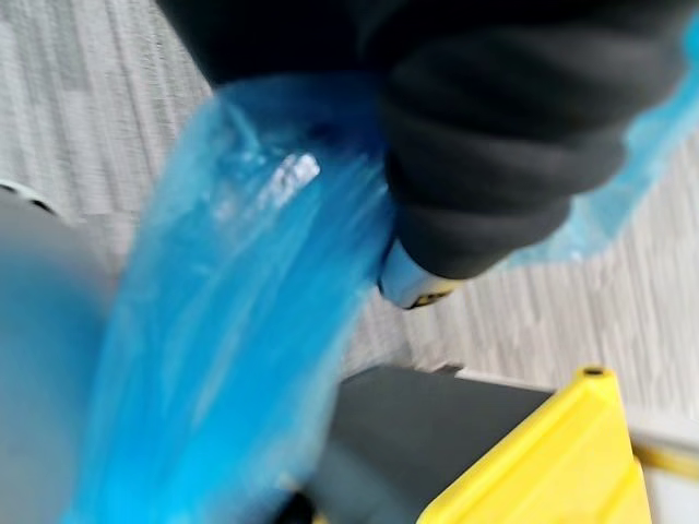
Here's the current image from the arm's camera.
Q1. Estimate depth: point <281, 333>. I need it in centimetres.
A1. 10.2cm.

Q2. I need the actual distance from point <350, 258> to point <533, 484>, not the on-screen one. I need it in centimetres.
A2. 27.0cm.

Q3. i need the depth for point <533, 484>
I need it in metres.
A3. 0.255m.

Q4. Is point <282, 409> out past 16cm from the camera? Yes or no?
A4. No.

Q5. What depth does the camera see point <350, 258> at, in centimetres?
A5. 9.2cm.

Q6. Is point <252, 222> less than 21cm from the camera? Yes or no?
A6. Yes.

